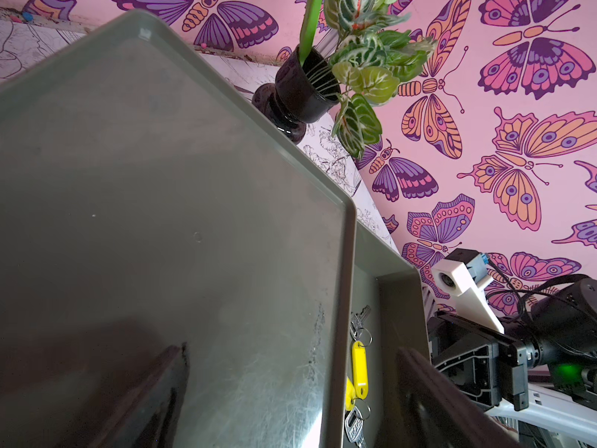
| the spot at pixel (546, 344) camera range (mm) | 283 |
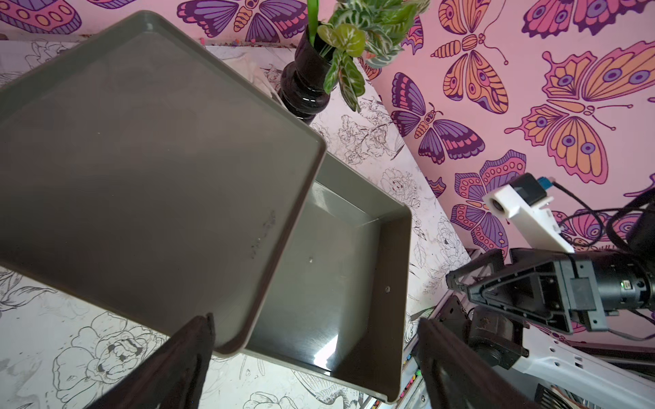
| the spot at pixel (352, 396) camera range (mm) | 379 |
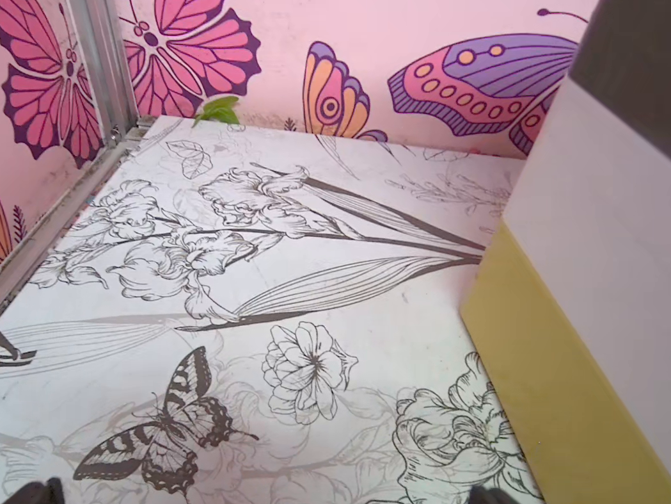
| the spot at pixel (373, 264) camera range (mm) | 324 |
